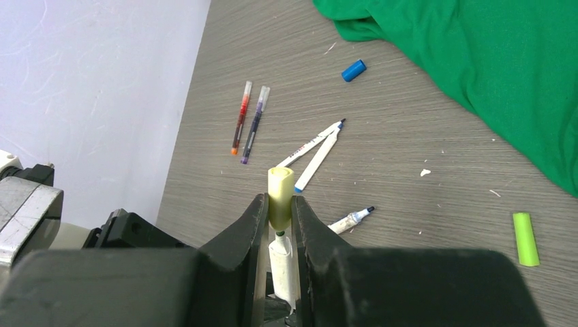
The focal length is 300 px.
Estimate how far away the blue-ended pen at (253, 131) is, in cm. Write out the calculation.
True size: about 13.9 cm
Opposite edges: (244, 163), (266, 86)
Size in the image = sqrt((266 - 244)^2 + (163 - 86)^2) = 80 px
Depth = focal length * true size / size in the image = 300 * 13.9 / 80 = 52.1 cm
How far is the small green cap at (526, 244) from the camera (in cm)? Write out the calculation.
True size: about 4.1 cm
Opposite edges: (521, 212), (530, 265)
Size in the image = sqrt((530 - 521)^2 + (265 - 212)^2) = 54 px
Depth = focal length * true size / size in the image = 300 * 4.1 / 54 = 22.8 cm
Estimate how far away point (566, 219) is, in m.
0.230
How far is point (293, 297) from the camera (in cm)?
19.5
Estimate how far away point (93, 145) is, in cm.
64.0
